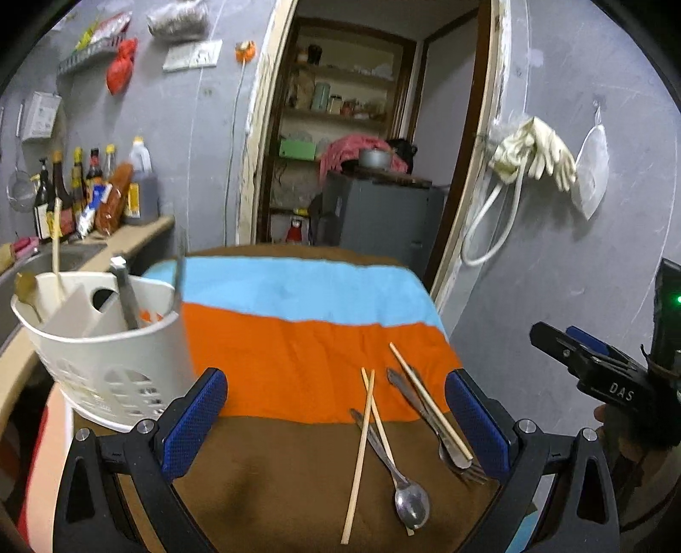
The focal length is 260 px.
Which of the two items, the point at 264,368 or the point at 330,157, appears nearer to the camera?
the point at 264,368

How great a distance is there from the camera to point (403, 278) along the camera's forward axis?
47.3 cm

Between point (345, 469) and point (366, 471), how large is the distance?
0.057 feet

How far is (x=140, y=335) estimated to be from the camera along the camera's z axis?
0.365 feet

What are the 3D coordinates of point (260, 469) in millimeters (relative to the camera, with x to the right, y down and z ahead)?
(-61, 138, 170)

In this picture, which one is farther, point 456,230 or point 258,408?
point 456,230

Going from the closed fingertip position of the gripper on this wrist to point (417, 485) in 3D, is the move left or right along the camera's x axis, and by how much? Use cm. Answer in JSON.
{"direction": "right", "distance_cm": 6.5}

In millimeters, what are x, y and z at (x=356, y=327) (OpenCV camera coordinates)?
(27, 42, 356)

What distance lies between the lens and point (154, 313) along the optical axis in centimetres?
16.4

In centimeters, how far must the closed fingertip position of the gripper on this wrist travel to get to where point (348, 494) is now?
12.4

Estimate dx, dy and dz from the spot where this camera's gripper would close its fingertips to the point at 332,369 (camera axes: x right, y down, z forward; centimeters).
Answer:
(-0.5, 4.6, 15.6)

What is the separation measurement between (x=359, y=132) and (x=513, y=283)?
165.0 centimetres

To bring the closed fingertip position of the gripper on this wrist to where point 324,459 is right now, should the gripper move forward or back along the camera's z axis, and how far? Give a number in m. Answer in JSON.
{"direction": "forward", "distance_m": 0.058}

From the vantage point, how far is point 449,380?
0.101 meters

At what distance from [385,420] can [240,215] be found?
0.672m

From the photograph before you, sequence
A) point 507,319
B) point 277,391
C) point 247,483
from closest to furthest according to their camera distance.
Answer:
point 247,483 < point 277,391 < point 507,319

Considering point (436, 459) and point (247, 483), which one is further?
point (436, 459)

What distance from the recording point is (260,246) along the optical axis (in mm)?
490

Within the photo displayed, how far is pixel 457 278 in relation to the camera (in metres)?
0.897

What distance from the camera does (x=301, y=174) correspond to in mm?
1825

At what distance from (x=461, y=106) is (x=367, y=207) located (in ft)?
2.514

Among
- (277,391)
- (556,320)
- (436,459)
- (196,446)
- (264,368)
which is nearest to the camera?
(196,446)

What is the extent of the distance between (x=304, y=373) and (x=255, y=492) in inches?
5.56

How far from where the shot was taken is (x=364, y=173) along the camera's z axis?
127.5 centimetres

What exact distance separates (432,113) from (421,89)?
0.333m

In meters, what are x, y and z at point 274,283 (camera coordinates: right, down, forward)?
(-0.096, -0.021, 0.399)

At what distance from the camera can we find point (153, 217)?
584 mm
